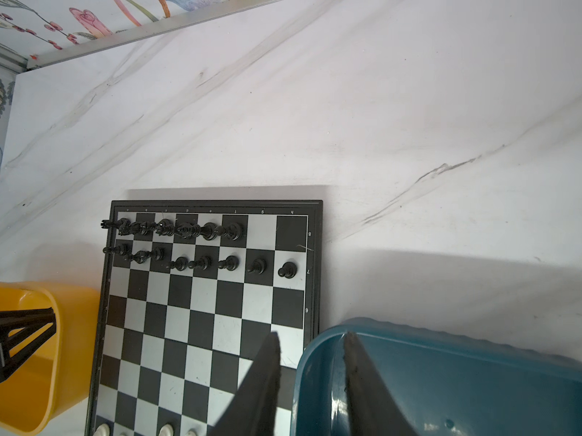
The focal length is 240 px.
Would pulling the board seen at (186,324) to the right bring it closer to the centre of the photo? yes
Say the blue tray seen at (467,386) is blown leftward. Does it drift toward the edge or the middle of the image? the middle
